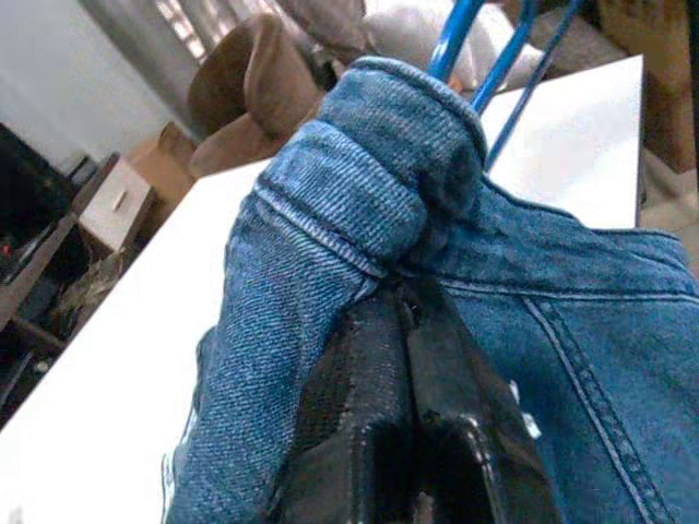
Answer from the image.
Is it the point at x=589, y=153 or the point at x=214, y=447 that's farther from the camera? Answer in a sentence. Of the point at x=589, y=153 and the point at x=214, y=447, the one farther from the camera is the point at x=589, y=153.
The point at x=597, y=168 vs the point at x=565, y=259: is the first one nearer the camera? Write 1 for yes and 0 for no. 0
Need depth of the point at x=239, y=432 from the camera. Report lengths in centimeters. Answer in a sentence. From where the picture was taken, the point at x=239, y=432 is about 8.0 centimetres away.
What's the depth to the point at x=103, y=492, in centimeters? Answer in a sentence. Seen from the camera, the point at x=103, y=492 lies at a depth of 40.8 centimetres.
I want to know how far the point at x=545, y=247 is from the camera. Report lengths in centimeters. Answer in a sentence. The camera is separated from the point at x=545, y=247 by 12.4 centimetres.
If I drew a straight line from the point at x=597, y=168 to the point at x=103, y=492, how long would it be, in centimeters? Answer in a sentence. A straight line from the point at x=597, y=168 to the point at x=103, y=492 would be 51.8 centimetres long.
